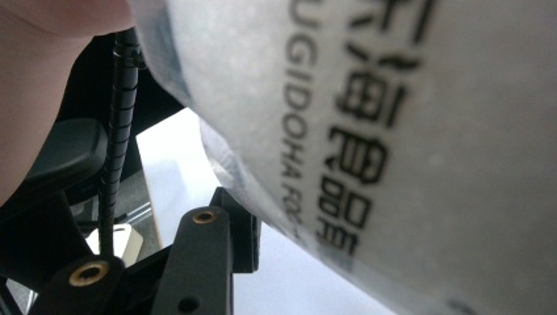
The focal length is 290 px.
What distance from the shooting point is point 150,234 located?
115.9 cm

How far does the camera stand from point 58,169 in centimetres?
21.9

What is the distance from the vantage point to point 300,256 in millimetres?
211

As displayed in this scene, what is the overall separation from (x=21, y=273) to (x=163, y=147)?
0.582 feet

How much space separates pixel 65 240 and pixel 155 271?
0.278 m

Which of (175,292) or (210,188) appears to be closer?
(175,292)

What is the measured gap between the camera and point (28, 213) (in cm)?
24.4

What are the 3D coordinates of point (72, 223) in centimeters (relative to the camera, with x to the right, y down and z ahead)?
(-20.8, 6.8, 28.7)

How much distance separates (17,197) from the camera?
0.701 feet

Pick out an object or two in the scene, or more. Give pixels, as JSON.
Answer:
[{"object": "packet", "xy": [368, 131]}]

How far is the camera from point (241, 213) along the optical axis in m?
0.100

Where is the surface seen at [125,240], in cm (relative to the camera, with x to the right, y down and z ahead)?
(-57.1, 31.4, 106.3)

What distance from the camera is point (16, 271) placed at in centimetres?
26.0

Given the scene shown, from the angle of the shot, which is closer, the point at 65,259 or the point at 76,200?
the point at 65,259

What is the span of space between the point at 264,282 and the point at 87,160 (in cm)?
17.0

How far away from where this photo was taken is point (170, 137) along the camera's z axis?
0.361 meters

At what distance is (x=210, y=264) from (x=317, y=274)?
14.6 cm

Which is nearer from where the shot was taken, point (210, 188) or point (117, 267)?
point (117, 267)
